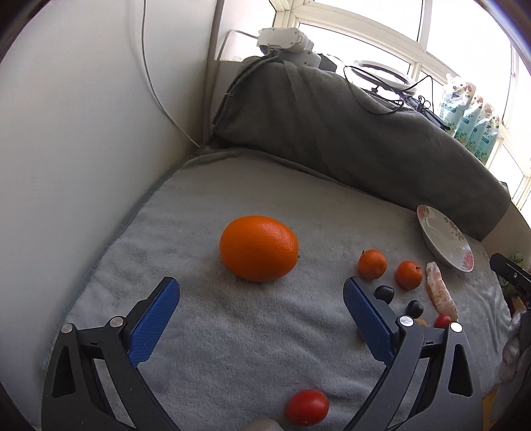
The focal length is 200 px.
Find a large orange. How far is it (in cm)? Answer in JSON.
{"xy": [259, 249], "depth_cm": 17.0}
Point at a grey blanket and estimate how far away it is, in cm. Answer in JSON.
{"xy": [238, 346], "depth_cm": 14.4}
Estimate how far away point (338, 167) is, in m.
0.356
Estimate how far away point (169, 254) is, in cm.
19.9
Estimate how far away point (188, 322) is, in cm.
15.0
